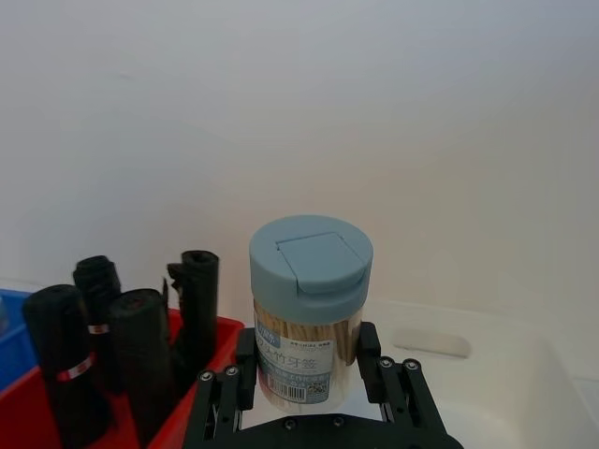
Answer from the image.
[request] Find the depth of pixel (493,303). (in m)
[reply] The depth is 0.443 m.
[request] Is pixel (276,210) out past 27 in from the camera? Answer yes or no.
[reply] no
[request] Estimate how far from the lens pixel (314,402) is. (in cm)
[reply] I'd estimate 14.3 cm.
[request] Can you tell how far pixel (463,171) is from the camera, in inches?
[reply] 15.6 in, roughly.
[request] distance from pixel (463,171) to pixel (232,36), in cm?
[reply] The distance is about 30.0 cm.
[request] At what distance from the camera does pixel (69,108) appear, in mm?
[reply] 521 mm.
